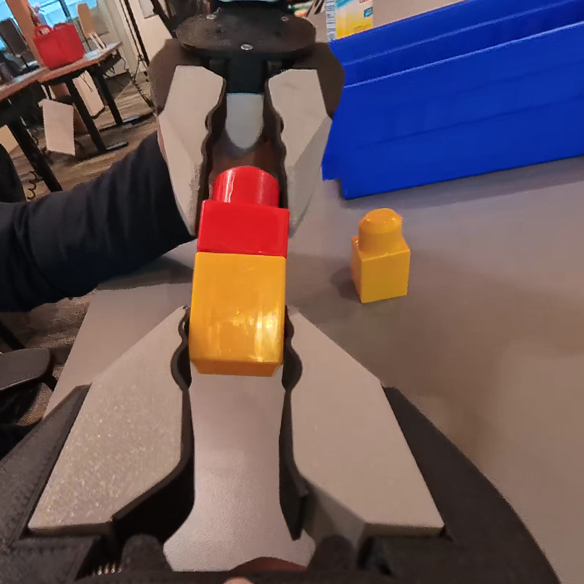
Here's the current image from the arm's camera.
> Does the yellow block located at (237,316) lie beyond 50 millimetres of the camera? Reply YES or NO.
YES
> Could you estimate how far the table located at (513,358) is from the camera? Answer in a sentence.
By my estimate, the table located at (513,358) is 227 millimetres from the camera.
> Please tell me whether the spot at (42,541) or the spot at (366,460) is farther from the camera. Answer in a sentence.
Of the spot at (42,541) and the spot at (366,460), the camera is farther from the spot at (366,460).
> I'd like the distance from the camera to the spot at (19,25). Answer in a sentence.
Measured from the camera, the spot at (19,25) is 4098 millimetres away.
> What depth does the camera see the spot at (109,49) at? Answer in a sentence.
The spot at (109,49) lies at roughly 3694 millimetres from the camera.
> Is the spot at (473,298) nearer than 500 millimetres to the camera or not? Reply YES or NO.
YES
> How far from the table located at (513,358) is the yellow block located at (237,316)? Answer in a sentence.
The direct distance between the yellow block located at (237,316) and the table located at (513,358) works out to 178 millimetres.
